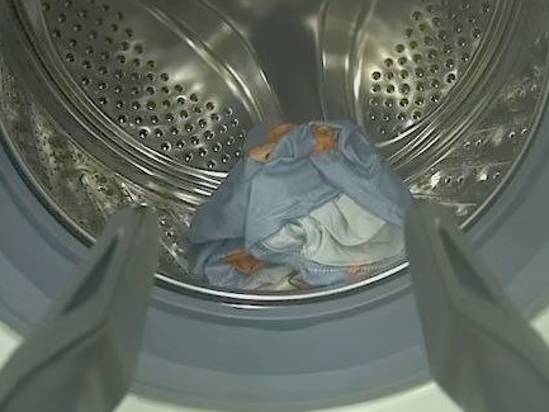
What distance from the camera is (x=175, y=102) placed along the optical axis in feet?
1.891

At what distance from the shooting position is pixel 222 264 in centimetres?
42.0

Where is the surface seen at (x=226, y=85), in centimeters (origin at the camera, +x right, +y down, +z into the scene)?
(-4.5, -11.3, 57.6)

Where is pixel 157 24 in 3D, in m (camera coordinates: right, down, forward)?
(-0.104, -0.162, 0.542)

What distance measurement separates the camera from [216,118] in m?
0.586

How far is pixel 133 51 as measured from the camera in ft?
1.804

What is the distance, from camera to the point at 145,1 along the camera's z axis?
1.742 feet

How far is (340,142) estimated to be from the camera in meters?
0.418

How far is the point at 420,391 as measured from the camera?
0.333m

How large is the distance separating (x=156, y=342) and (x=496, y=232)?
0.180 meters

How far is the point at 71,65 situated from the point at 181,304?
29.3cm

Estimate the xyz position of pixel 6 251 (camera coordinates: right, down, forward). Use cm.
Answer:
(-11.7, 1.9, 28.2)

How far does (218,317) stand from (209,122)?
0.880 feet

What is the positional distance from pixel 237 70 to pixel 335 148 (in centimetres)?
19.2

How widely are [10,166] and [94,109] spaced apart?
0.275 m

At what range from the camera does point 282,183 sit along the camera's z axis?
40.5 centimetres

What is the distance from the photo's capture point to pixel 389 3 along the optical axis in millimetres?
532
